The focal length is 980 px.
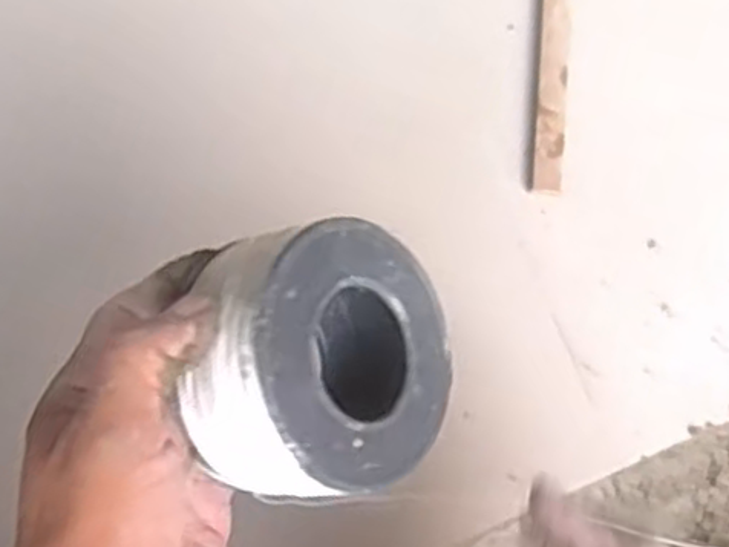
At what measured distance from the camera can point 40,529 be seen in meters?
0.257

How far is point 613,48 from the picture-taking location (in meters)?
0.562

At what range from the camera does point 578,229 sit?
54.0 cm

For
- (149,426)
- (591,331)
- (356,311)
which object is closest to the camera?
(149,426)

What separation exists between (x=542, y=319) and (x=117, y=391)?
0.313 m

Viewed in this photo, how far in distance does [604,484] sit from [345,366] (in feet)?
0.750

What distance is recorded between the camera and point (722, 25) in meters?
0.568

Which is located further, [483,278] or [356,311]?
[483,278]

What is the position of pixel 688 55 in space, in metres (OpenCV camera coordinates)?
(0.191, -0.128, 0.563)

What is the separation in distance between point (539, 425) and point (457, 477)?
0.171 feet

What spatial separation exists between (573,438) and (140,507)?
31.5cm

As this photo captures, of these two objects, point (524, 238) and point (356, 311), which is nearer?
point (356, 311)

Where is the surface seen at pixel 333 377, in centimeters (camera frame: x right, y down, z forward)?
(-1.1, 3.8, 35.5)

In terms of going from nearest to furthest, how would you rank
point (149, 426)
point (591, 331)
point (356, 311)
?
point (149, 426) → point (356, 311) → point (591, 331)

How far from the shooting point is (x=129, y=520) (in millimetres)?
249

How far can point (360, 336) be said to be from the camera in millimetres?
361

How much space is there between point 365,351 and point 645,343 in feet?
0.730

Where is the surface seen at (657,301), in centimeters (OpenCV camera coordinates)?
(16.3, 1.5, 53.0)

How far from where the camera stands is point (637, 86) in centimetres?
55.8

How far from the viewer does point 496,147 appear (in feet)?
1.815

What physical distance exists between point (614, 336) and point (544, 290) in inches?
1.81

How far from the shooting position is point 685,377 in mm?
519
